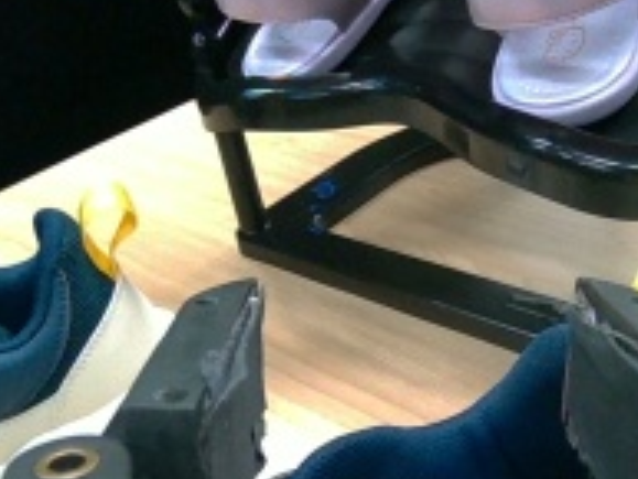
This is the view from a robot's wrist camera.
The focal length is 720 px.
[INFO] the spot at (484, 345) z-depth: 31 centimeters.
[INFO] the spot at (451, 242) camera distance: 39 centimeters.
[INFO] camera distance the spot at (203, 51) minus the spot at (530, 153): 13 centimeters.
[INFO] the spot at (322, 51)/the spot at (533, 156) farther from lens: The spot at (322, 51).
